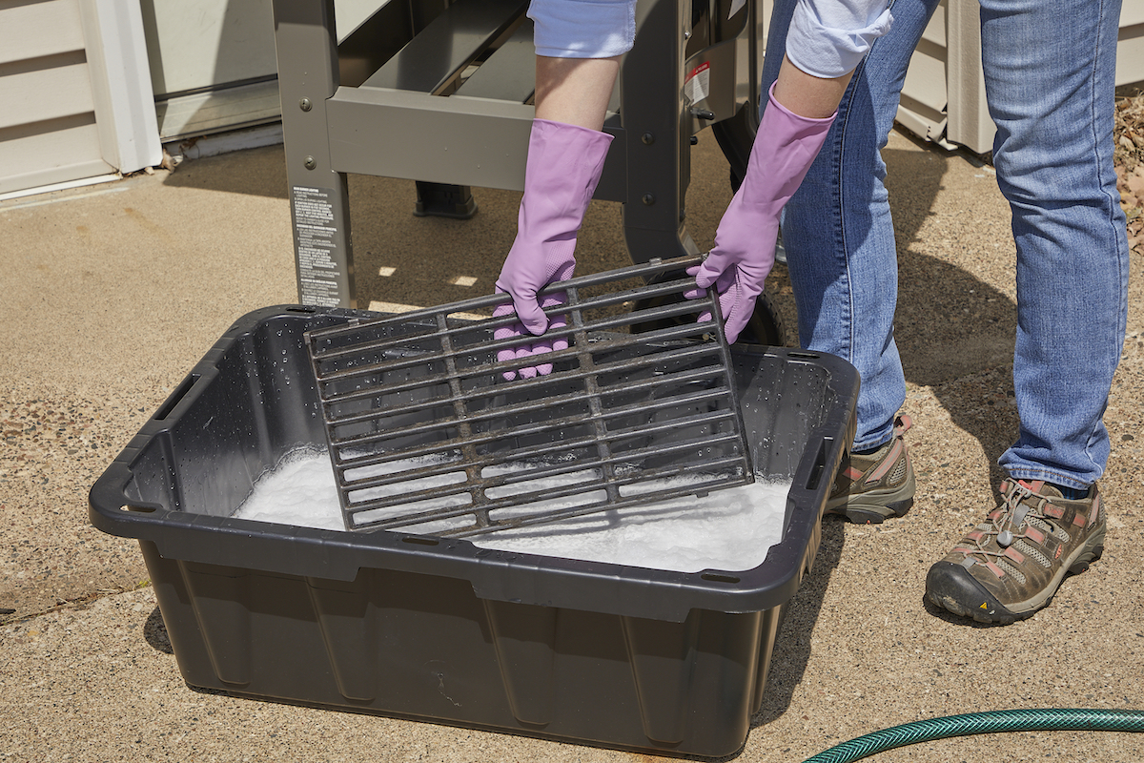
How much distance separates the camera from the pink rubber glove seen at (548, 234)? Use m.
about 1.810 metres

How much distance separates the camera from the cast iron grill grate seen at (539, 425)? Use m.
about 1.823 metres

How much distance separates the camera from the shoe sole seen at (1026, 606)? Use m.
about 1.856 metres

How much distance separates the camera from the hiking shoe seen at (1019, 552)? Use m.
about 1.872 metres

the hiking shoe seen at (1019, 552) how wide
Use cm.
about 12.3 centimetres

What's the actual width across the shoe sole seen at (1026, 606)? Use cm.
about 9.7 centimetres

